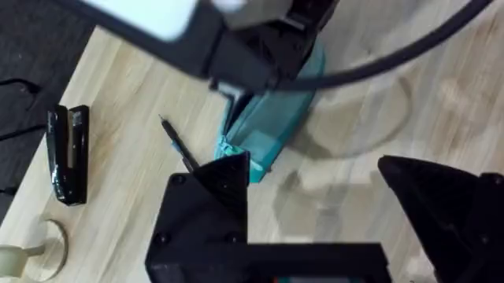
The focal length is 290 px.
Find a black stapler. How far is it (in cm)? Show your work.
Pixel: (67, 153)
Edge pixels: (65, 203), (67, 109)
Span in the image = √((67 - 65)² + (203 - 109)²) = 94 px
Actual span ≈ 16.7 cm
Depth = focal length × actual span / span in the image = 290 × 16.7 / 94 = 51.5 cm
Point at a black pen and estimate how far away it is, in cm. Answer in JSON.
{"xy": [177, 141], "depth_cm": 46.3}
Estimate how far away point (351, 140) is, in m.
0.381
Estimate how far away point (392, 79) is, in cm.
38.1
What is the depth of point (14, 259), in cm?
41.0
